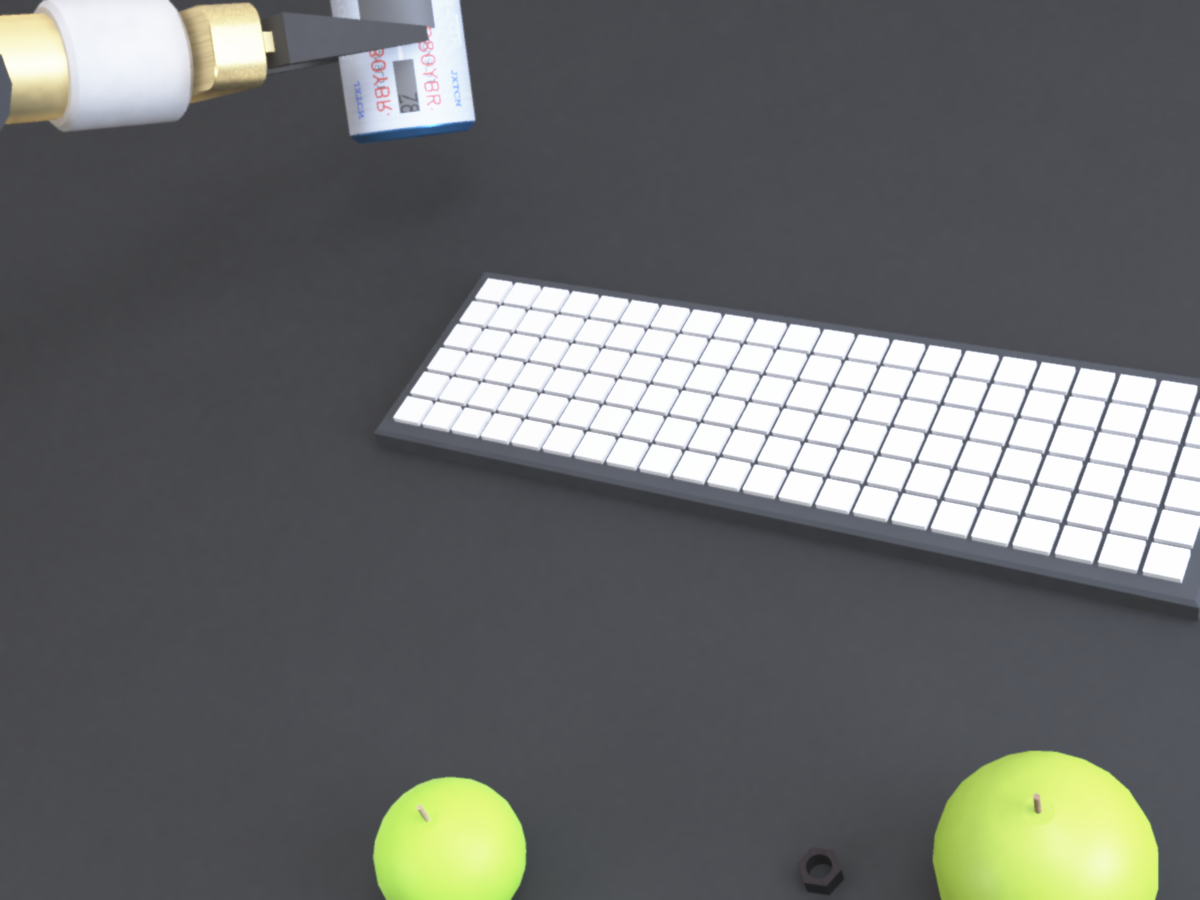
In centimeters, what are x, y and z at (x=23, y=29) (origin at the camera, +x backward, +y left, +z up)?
(-82.2, 28.7, 20.9)

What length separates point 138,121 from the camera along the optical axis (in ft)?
2.856

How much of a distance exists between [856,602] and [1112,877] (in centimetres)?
20.8

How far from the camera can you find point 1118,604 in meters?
0.722

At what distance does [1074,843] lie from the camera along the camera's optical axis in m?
0.580

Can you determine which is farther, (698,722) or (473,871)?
(698,722)

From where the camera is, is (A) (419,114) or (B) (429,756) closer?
(B) (429,756)

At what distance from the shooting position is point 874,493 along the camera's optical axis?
77.8 centimetres

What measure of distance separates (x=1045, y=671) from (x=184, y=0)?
0.912m

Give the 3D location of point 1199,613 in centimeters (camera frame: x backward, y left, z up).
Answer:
(-70.4, -25.6, -7.0)

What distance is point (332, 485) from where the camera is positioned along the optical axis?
0.899m

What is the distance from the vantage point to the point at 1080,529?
735 millimetres

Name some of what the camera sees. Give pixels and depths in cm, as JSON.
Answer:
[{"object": "nut", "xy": [815, 860], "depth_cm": 67.5}]

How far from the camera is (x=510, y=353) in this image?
0.908 meters

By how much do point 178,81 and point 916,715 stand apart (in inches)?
19.38

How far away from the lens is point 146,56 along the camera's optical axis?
0.846 metres

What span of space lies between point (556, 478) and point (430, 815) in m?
0.229

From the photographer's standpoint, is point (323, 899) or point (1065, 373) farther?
point (1065, 373)
